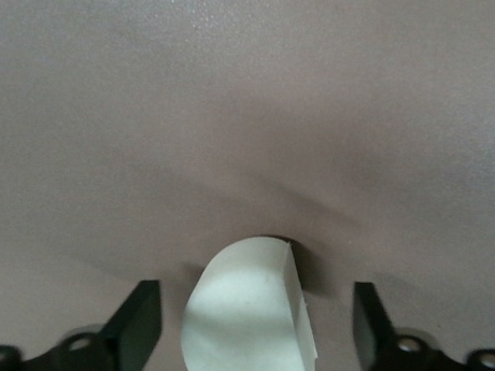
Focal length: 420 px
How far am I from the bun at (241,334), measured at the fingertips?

approx 1.1 inches

